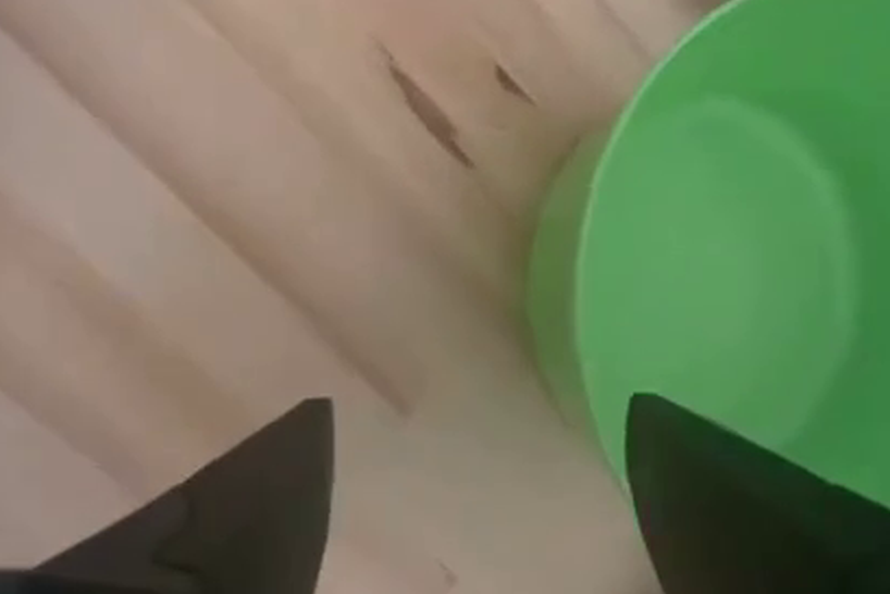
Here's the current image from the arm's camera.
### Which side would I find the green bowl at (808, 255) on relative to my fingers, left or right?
Right

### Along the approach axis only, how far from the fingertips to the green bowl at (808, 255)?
Roughly 7.7 cm

